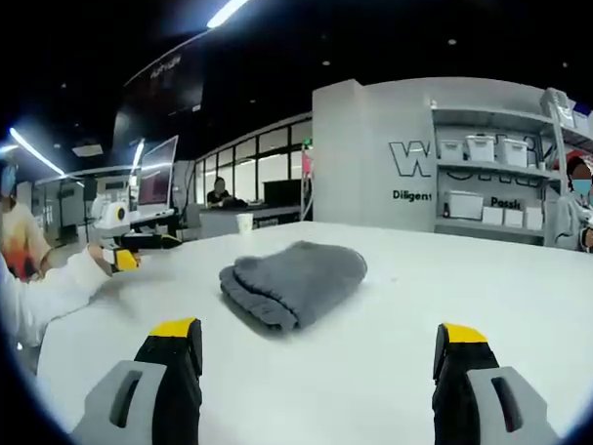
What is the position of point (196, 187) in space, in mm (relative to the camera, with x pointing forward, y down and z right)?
(6264, -1170, -3325)

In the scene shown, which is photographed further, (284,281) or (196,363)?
(284,281)

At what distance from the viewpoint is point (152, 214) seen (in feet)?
1.71

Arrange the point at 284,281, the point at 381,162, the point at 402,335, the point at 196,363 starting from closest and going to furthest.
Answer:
the point at 196,363 → the point at 402,335 → the point at 284,281 → the point at 381,162

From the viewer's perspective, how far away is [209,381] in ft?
0.45

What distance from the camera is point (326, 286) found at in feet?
0.86

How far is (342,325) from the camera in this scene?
231mm

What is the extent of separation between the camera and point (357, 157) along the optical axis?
259.8 cm

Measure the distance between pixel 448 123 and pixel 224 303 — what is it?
2641 millimetres

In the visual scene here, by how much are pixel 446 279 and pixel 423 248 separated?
0.25 m

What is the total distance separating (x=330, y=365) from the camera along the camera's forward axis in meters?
0.16

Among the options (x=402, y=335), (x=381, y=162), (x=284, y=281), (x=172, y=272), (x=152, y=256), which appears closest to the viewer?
(x=402, y=335)

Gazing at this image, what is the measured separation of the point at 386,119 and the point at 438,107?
960 millimetres

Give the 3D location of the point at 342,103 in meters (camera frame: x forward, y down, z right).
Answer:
(2.555, -1.706, 0.623)

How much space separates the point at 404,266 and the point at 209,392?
0.44 meters

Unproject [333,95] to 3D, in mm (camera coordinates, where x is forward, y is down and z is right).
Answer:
(2590, -1883, 508)

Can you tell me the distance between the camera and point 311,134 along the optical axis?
12.099 feet

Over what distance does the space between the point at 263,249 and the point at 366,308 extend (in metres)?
0.41

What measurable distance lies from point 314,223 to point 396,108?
219.6 centimetres

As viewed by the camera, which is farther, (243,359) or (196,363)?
(243,359)

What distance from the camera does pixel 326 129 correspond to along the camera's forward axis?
9.043ft

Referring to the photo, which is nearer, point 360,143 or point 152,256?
point 152,256

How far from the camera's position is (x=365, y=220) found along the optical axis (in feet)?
8.78
